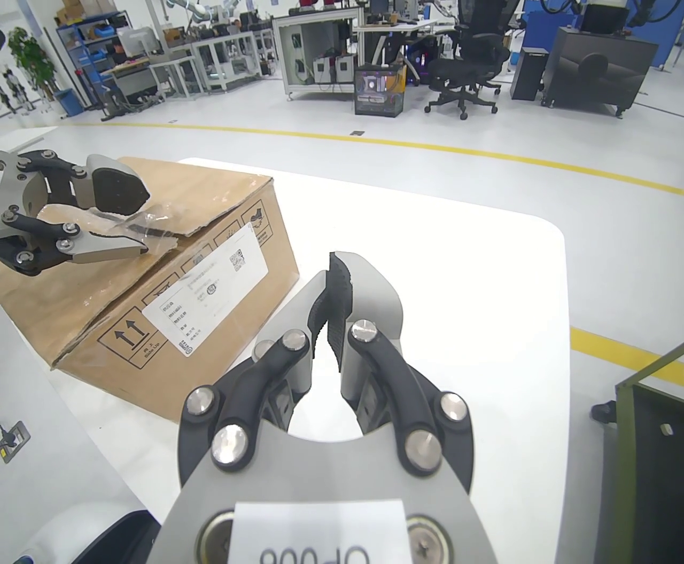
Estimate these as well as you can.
How far does the white label @ (206,291) lie from the point of view of this shot? Answer in a sentence.
The scene depth at the white label @ (206,291) is 0.24 m.
Say how much deeper pixel (87,115) sits than pixel (308,161). Answer in a sentence.
How much farther pixel (87,115) is than pixel (308,161) from the camera: 2.30 m.
In this picture, how far from the camera is pixel (305,36)? Answer in a sentence.
Pixel (305,36) sits 2.93 m from the camera.
